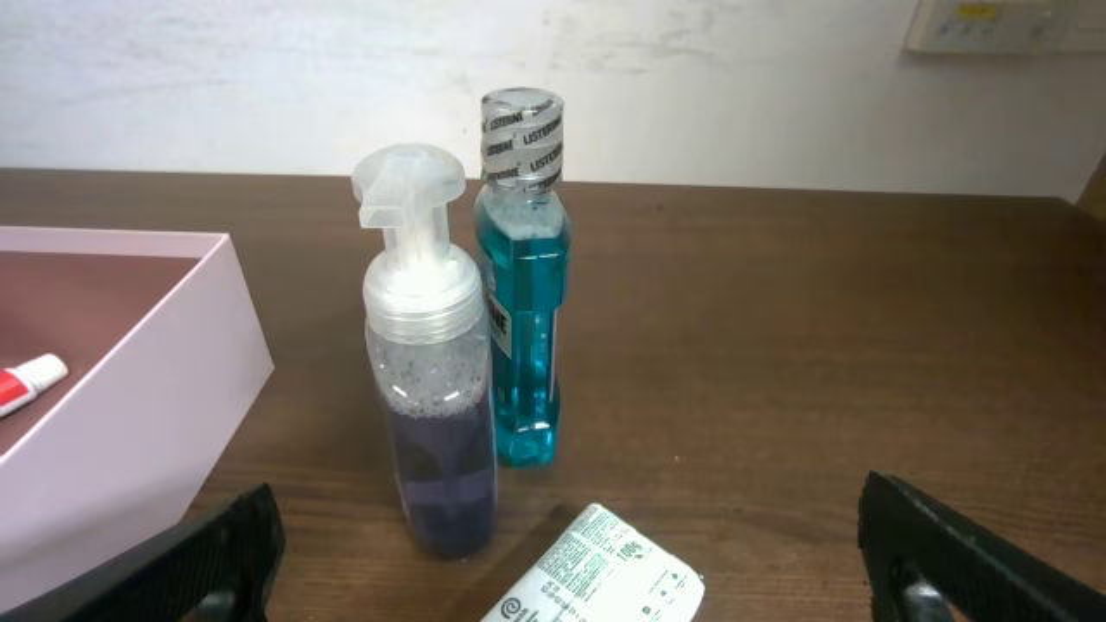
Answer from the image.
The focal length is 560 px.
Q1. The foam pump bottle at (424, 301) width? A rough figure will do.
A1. 4 centimeters

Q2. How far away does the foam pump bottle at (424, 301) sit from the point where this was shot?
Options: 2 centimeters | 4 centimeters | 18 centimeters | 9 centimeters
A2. 18 centimeters

